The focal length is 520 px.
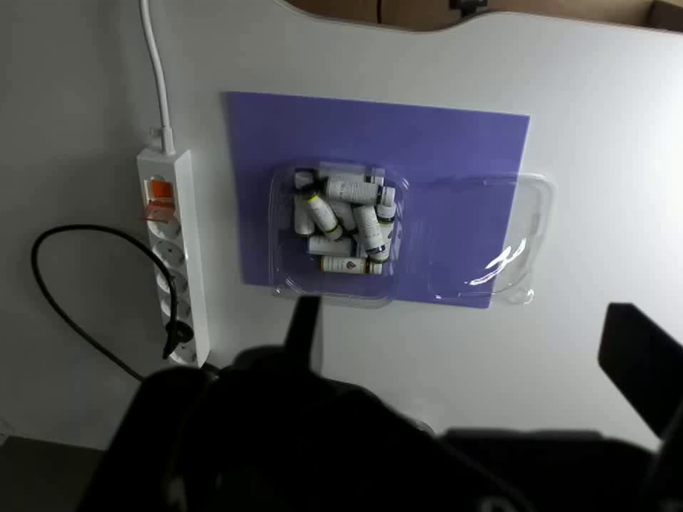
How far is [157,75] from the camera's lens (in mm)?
566

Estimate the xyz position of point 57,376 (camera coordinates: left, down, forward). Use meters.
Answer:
(0.471, 0.201, 0.893)

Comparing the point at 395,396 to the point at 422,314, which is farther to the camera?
the point at 395,396

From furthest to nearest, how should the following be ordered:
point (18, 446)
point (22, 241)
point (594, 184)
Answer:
1. point (18, 446)
2. point (22, 241)
3. point (594, 184)

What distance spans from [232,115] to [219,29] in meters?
0.09

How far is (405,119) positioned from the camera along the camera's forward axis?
56.7 centimetres

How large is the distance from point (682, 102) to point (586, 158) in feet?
0.34

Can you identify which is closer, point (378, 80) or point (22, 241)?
point (378, 80)

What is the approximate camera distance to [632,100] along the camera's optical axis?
0.53m

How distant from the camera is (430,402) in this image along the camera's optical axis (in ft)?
2.68

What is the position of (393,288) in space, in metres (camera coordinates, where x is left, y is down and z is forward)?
(-0.071, 0.043, 0.696)

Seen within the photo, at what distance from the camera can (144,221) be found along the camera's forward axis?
2.275ft

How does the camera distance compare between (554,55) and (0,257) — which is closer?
(554,55)

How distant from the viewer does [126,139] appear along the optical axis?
631 mm

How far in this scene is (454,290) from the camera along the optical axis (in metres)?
0.68

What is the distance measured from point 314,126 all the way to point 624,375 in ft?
1.61

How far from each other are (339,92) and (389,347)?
1.228 feet

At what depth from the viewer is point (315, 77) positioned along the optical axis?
55.8cm

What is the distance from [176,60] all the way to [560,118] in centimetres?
41.6

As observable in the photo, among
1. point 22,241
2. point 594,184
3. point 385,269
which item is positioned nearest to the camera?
point 594,184

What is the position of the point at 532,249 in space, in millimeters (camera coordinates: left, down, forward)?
(-237, -7, 634)

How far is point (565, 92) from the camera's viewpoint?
0.53 metres

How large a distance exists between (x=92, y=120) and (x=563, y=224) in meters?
0.57
